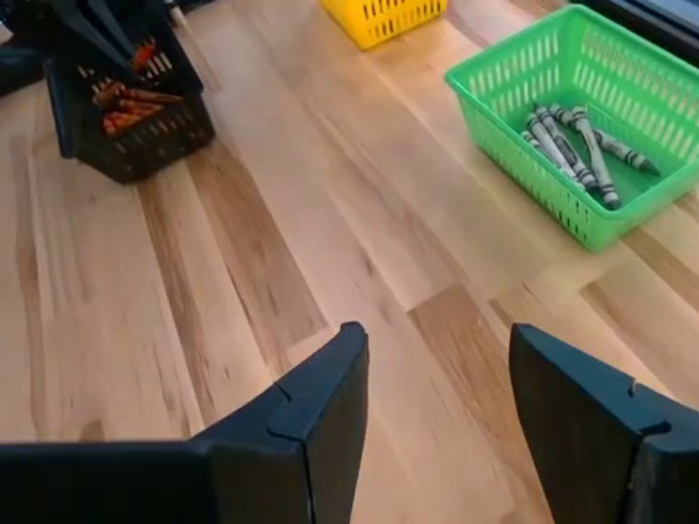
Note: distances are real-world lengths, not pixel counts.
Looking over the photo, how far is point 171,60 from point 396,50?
22.1 centimetres

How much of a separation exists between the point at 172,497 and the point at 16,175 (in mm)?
522

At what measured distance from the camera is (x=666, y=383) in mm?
221

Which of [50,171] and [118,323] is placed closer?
[118,323]

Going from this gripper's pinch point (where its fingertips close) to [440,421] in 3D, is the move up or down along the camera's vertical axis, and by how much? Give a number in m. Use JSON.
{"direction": "down", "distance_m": 0.065}

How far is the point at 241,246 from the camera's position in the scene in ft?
1.13

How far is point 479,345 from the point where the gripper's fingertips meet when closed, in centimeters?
16.2

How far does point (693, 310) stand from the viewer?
235 millimetres

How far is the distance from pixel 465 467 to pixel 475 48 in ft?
1.11

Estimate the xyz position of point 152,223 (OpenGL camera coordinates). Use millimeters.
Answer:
(-150, 30, -382)

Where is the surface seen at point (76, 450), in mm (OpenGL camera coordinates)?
(-20, -14, -37)

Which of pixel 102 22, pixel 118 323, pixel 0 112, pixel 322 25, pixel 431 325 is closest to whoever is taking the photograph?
pixel 431 325

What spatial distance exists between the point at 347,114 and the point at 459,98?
118 mm

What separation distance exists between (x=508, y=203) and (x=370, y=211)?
0.09 m

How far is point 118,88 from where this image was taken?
18.64 inches

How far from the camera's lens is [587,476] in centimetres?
6.8

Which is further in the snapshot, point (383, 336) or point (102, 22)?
point (102, 22)

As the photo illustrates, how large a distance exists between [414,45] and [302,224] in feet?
0.68

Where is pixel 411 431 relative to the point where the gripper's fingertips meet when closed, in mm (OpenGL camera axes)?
(10, -70, -137)

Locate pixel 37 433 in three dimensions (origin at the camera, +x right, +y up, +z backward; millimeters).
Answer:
(-187, -104, -306)

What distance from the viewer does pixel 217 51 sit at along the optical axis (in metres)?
0.50

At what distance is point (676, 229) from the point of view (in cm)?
26.2

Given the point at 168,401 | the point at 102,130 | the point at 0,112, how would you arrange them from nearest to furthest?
the point at 168,401
the point at 102,130
the point at 0,112

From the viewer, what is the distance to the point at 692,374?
220 mm

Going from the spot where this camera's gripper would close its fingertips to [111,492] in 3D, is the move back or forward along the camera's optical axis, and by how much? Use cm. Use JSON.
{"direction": "back", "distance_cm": 7.0}

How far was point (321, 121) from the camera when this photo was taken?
1.300 feet

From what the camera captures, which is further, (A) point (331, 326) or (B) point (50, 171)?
(B) point (50, 171)
